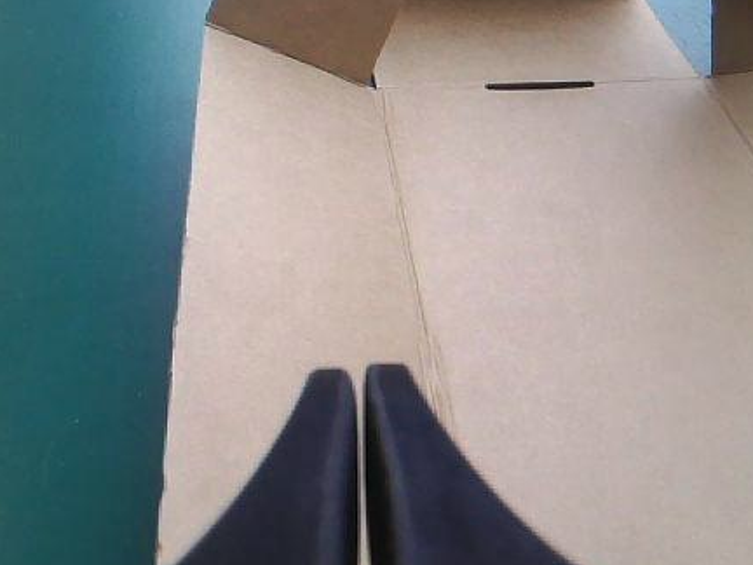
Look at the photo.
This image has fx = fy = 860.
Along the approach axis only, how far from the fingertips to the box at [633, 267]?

About 23.8 cm.

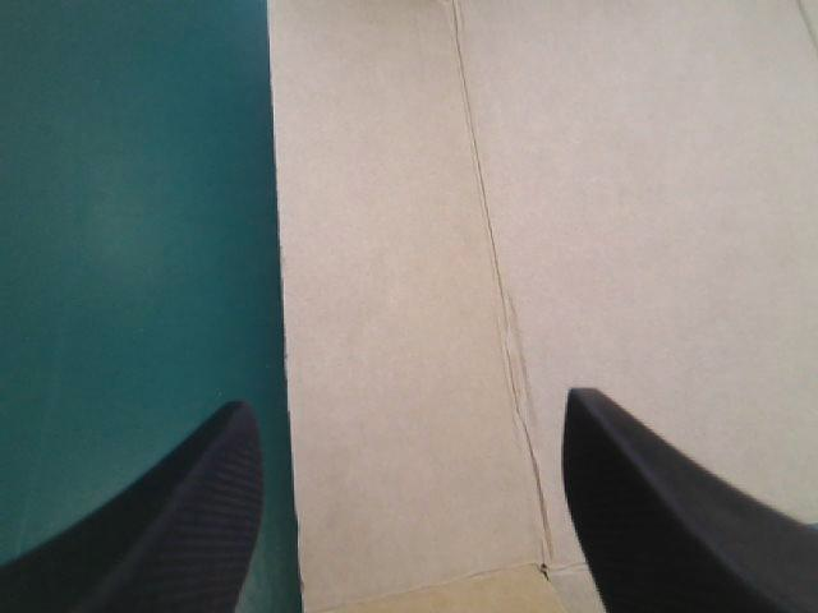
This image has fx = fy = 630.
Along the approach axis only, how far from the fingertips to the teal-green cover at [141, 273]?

About 19.0 cm.

